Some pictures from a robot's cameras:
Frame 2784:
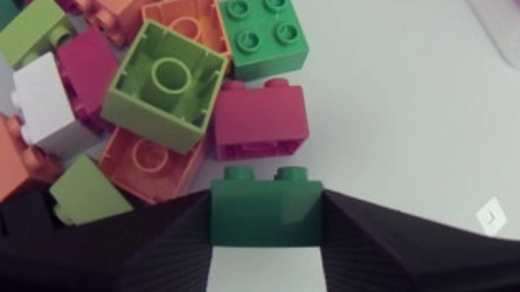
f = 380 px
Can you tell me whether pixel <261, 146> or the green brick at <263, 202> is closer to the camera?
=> the green brick at <263, 202>
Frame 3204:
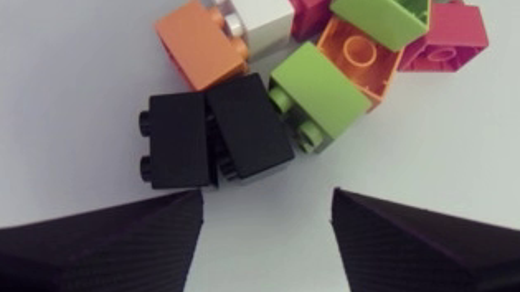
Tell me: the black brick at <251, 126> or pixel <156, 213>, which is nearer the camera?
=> pixel <156, 213>
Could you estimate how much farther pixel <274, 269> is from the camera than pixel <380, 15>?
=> about 2.6cm
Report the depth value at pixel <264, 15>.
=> about 12.8cm
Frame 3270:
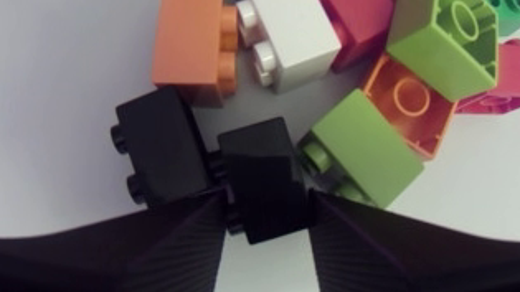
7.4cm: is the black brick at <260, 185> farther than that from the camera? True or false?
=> true
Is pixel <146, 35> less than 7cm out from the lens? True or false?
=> false
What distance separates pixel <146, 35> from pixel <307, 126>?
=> about 7.2cm
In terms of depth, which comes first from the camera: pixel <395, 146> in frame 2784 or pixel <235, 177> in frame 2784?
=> pixel <235, 177> in frame 2784
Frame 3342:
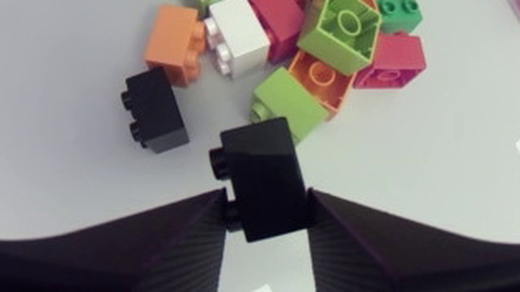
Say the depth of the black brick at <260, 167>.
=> about 9.9cm
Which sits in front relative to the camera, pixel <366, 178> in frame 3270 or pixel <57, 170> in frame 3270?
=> pixel <366, 178> in frame 3270
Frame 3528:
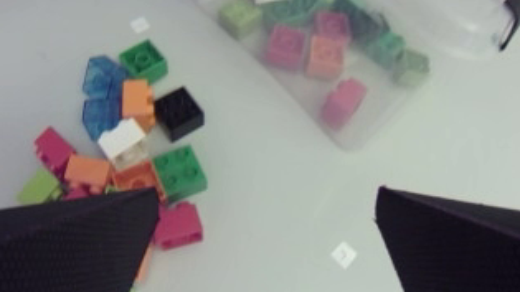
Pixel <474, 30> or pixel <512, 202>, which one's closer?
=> pixel <474, 30>
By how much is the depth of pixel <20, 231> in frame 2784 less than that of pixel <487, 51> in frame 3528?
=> 4.4cm
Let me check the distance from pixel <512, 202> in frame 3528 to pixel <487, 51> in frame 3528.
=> about 23.0cm
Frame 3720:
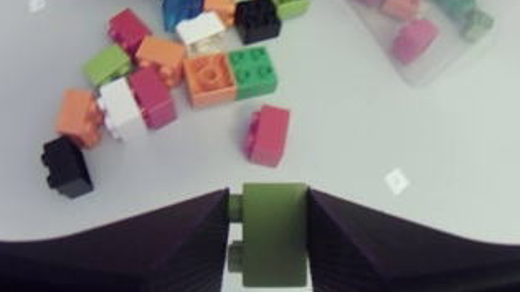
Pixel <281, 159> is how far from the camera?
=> about 26.5cm
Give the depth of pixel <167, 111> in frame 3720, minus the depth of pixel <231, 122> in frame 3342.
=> 4.7cm
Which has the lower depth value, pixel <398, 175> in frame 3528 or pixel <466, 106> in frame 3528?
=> pixel <398, 175> in frame 3528
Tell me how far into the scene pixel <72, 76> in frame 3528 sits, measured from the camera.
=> about 31.1cm
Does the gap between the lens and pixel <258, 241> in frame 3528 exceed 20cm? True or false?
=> true
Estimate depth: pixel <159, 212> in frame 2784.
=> about 7.7cm
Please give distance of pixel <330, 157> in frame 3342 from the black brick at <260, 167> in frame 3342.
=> about 10.6cm
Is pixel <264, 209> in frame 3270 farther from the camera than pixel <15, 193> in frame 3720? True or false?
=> false
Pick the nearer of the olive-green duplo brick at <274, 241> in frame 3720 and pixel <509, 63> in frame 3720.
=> the olive-green duplo brick at <274, 241> in frame 3720
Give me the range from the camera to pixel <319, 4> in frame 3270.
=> about 10.7cm
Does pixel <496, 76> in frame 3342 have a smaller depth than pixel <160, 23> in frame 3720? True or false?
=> true
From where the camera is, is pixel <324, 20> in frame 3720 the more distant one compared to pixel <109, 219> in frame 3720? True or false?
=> true
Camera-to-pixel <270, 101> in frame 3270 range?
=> about 13.6cm
